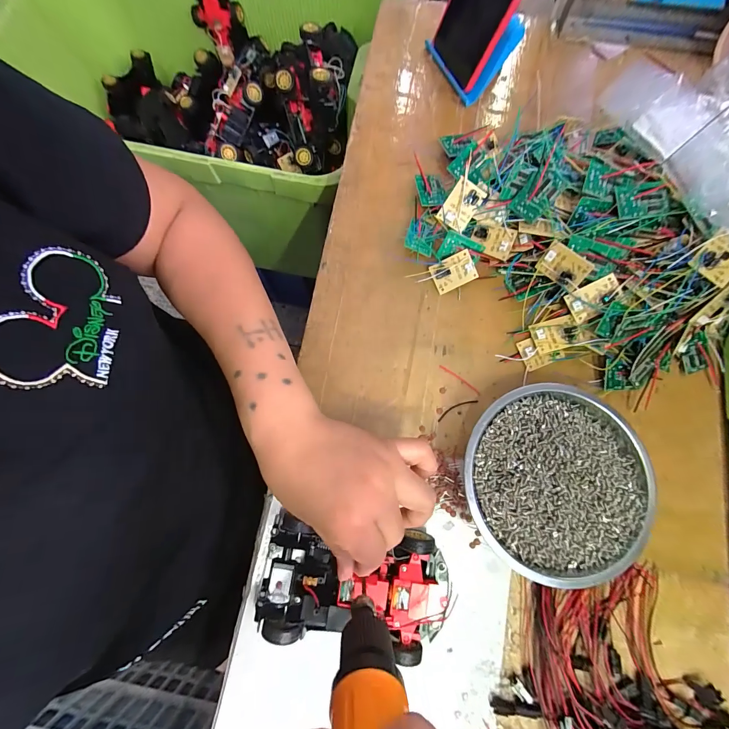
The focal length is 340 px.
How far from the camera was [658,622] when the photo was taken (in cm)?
28.3

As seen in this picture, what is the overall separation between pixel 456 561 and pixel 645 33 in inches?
24.53

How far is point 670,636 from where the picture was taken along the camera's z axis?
0.281 meters

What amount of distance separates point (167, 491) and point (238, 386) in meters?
0.087

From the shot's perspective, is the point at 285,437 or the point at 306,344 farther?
the point at 306,344

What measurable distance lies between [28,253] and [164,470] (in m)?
0.145

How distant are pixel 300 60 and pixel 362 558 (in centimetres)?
70.8

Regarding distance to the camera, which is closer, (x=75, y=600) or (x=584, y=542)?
(x=75, y=600)

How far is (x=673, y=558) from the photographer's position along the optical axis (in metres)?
0.294

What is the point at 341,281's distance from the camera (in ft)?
1.118

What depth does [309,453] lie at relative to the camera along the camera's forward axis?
0.217 metres

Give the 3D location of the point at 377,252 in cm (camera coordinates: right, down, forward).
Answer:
(1.3, -11.2, 34.3)

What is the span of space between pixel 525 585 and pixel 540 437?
12.9 centimetres

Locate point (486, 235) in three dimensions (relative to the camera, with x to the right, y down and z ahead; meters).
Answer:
(0.118, -0.125, 0.331)

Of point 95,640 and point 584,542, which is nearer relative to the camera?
point 95,640

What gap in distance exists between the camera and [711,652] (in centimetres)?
27.7

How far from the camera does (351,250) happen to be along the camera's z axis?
0.347 metres

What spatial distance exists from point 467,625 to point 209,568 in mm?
228

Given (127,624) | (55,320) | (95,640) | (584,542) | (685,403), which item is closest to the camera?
(55,320)

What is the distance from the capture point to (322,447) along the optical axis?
0.222m

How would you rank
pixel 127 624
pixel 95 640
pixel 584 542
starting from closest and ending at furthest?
pixel 95 640
pixel 127 624
pixel 584 542

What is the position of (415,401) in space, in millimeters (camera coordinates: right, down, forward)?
(48, 34, 318)

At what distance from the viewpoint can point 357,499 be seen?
200 millimetres
